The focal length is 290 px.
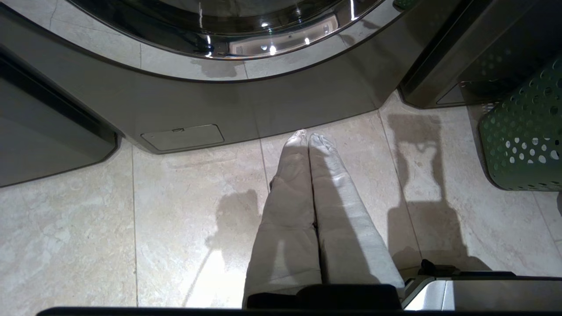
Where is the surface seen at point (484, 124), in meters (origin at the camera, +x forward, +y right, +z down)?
(0.733, 0.517, -0.090)

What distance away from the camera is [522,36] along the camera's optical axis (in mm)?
523

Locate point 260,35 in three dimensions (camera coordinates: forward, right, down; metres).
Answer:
(0.396, -0.029, -0.171)

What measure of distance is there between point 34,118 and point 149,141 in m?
0.197

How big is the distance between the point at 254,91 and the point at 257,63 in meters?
0.091

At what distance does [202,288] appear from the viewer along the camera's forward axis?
65.6 centimetres

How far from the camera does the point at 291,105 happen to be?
0.606 metres

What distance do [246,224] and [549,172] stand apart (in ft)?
2.077

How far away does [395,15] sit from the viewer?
0.414 metres

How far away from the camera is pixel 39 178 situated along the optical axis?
724 mm

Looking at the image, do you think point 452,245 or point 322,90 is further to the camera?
point 452,245

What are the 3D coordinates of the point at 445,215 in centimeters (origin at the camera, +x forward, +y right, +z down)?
(70.9, 40.4, 13.7)

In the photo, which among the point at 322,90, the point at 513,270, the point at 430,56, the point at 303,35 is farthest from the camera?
the point at 513,270

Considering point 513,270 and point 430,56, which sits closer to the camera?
point 430,56

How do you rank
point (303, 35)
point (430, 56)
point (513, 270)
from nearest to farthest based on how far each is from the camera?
point (303, 35) < point (430, 56) < point (513, 270)

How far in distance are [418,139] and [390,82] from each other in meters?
0.222

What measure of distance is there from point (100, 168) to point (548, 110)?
0.973 metres

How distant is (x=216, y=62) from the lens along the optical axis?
41.1cm

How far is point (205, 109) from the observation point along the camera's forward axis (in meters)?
0.544

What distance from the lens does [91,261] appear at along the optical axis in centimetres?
66.9

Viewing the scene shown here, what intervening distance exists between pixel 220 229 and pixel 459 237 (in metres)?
0.577

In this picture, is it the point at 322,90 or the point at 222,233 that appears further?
the point at 222,233

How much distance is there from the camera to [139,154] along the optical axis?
2.422 feet
